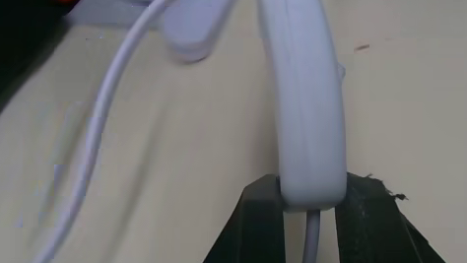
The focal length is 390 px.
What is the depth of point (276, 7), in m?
0.09
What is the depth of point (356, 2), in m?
0.20
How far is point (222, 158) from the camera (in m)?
0.17
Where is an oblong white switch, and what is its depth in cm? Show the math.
Position in the image: (303, 89)
Endpoints: (276, 93), (341, 85)
Size in pixels = √((341 − 276)² + (93 − 85)²) = 65 px
Actual size ≈ 1.4 cm
Depth = focal length × actual size ÷ size in pixels = 390 × 1.4 ÷ 65 = 8.4 cm
